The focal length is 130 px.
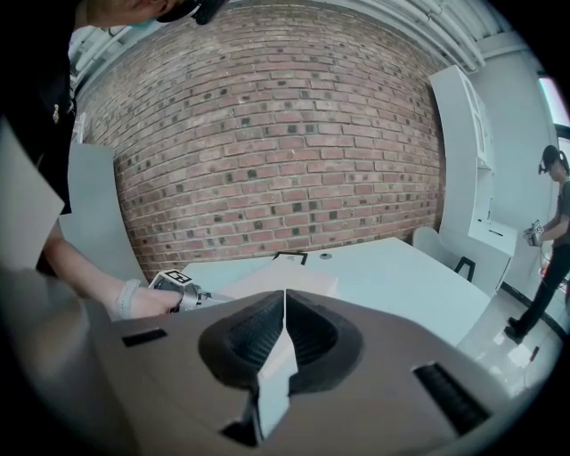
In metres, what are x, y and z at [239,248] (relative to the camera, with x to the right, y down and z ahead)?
(-0.232, 0.118, 0.662)

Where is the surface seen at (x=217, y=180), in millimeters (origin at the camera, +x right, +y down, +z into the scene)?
(-303, -207, 556)

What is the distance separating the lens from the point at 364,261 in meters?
0.533

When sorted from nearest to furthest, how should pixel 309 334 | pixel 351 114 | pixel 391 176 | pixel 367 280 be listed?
pixel 309 334
pixel 367 280
pixel 351 114
pixel 391 176

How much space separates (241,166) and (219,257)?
0.478 metres

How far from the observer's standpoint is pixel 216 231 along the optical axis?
62.5 centimetres

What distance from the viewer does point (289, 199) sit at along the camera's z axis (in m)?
0.611

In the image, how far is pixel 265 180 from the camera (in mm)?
577

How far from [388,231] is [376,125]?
615 millimetres

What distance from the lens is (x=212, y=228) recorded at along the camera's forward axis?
619 millimetres

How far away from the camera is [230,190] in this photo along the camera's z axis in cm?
57.5

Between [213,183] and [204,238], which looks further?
[204,238]

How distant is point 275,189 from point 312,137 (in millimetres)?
290

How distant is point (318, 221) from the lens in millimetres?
654

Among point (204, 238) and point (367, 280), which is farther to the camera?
point (204, 238)

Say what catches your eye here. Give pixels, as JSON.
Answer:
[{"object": "board", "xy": [285, 284]}]

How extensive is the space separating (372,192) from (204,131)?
2.903ft

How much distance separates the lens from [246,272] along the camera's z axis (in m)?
0.583
